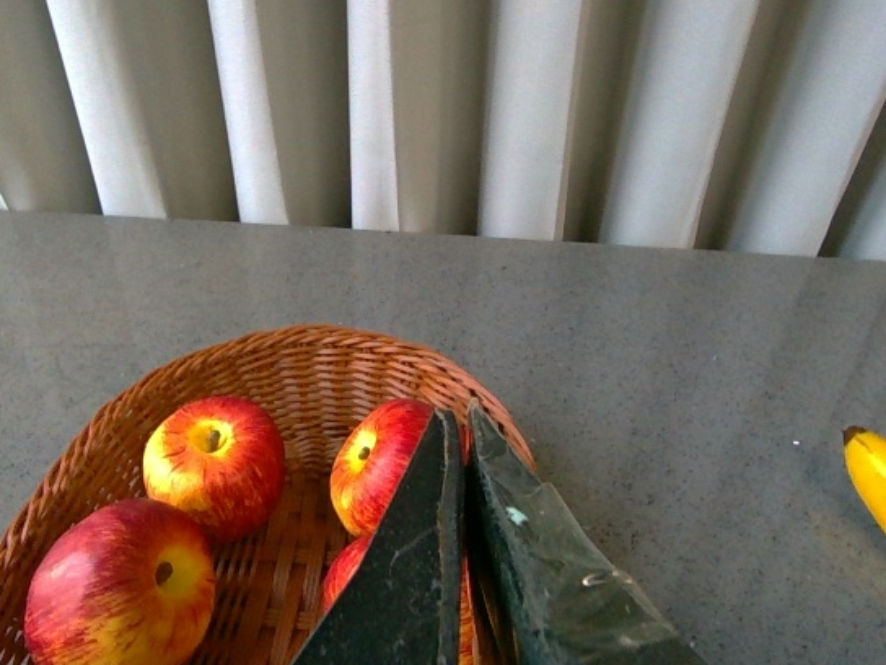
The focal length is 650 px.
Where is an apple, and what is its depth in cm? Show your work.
Pixel: (124, 589)
Endpoints: (30, 586), (215, 586)
Apparent size = 215 - 30 = 185 px
Real size ≈ 7.2 cm
Depth = focal length · real size / apparent size = 650 · 7.2 / 185 = 25.3 cm
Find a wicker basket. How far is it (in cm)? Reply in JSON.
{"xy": [320, 377], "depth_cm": 40.3}
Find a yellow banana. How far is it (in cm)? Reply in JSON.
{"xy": [883, 470], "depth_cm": 36.0}
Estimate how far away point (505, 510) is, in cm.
7.5
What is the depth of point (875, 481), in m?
0.363
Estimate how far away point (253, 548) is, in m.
0.335
